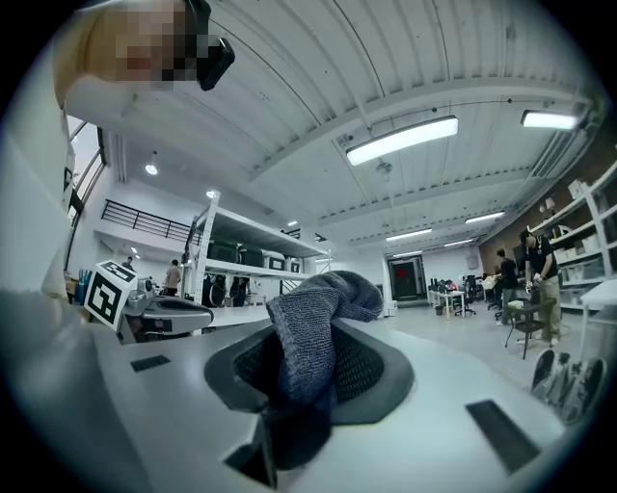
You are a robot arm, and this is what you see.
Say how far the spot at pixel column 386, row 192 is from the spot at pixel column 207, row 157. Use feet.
Around 9.8 feet, point to point.

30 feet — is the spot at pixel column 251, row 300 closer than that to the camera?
Yep

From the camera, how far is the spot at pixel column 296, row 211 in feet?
Close to 9.5 feet.

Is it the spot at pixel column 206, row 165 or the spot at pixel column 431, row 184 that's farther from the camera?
Farther: the spot at pixel column 431, row 184

